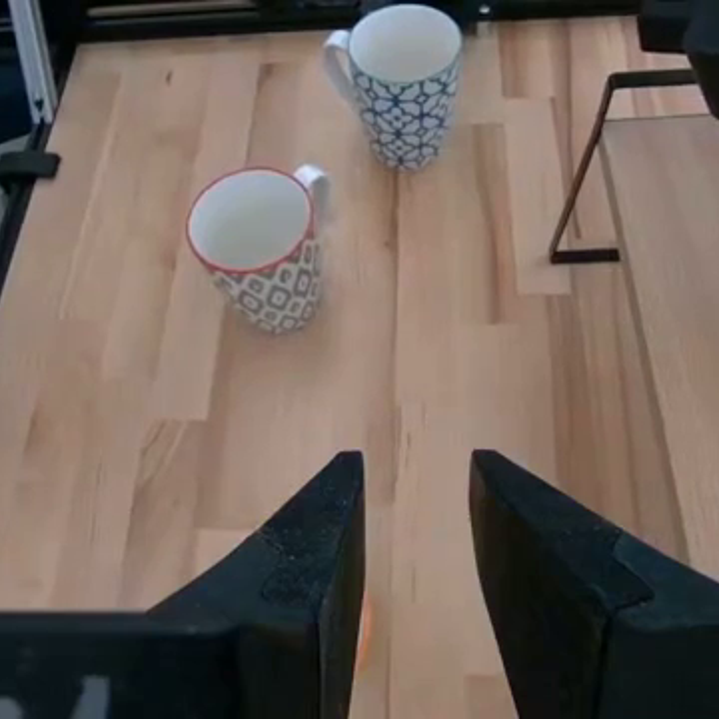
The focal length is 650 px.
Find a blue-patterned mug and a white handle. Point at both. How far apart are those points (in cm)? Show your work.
Blue-patterned mug: pixel (400, 46), depth: about 50.1 cm
White handle: pixel (338, 40), depth: about 49.9 cm
Gap in the image plane: about 4.8 cm
Depth gap = 50.1 - 49.9 = 0.2 cm
Distance = sqrt(gap in the image plane^2 + depth gap^2) = sqrt(4.8^2 + 0.2^2) = 4.8 cm
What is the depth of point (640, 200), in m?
0.354
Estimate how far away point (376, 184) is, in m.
0.561
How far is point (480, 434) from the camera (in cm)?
46.0
